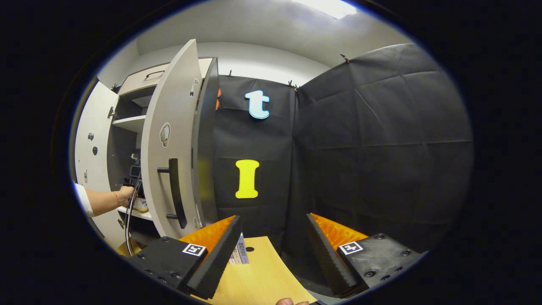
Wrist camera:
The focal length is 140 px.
How much distance lies between the surface at [253, 185] and the surface at [288, 186], point to point?
313 millimetres

Find the depth of the surface at [261, 146].
1052 millimetres

Looking at this photo, what's the depth of the surface at [351, 178]?
597 millimetres

